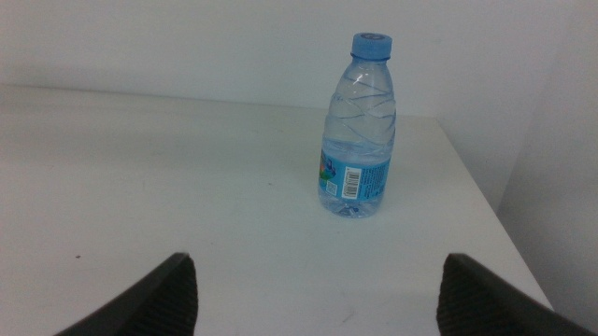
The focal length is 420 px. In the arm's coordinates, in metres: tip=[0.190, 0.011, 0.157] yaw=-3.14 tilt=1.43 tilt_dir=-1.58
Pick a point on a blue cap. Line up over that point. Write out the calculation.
Blue cap: pixel (372, 43)
Where the gripper would land: below the picture
Offset right in the picture: about 0.050 m
Offset up in the picture: about 0.265 m
Picture right, in the arm's axes = (cos(yaw), sin(yaw)) = (cos(-3.14), sin(-3.14)) = (-1.000, -0.002)
Picture up, in the arm's axes = (-sin(yaw), cos(yaw)) = (0.002, -1.000)
Move = offset right * picture right + offset up * picture up = 0.050 * (-1.000, -0.002) + 0.265 * (0.002, -1.000) = (-0.049, -0.265) m
Goal = tip + move = (0.190, 0.011) + (-0.049, -0.265) = (0.141, -0.254) m
Distance to move = sqrt((-0.049)^2 + (-0.265)^2) = 0.269 m
Lined up already (within 0.02 m)? 0.269 >= 0.02, so no
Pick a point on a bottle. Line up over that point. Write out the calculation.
Bottle: pixel (358, 138)
Where the gripper would land: below the picture
Offset right in the picture: about 0.048 m
Offset up in the picture: about 0.251 m
Picture right, in the arm's axes = (cos(yaw), sin(yaw)) = (cos(-3.14), sin(-3.14)) = (-1.000, -0.002)
Picture up, in the arm's axes = (-sin(yaw), cos(yaw)) = (0.002, -1.000)
Move = offset right * picture right + offset up * picture up = 0.048 * (-1.000, -0.002) + 0.251 * (0.002, -1.000) = (-0.047, -0.251) m
Goal = tip + move = (0.190, 0.011) + (-0.047, -0.251) = (0.143, -0.240) m
Distance to move = sqrt((-0.047)^2 + (-0.251)^2) = 0.255 m
Lined up already (within 0.02 m)? 0.255 >= 0.02, so no
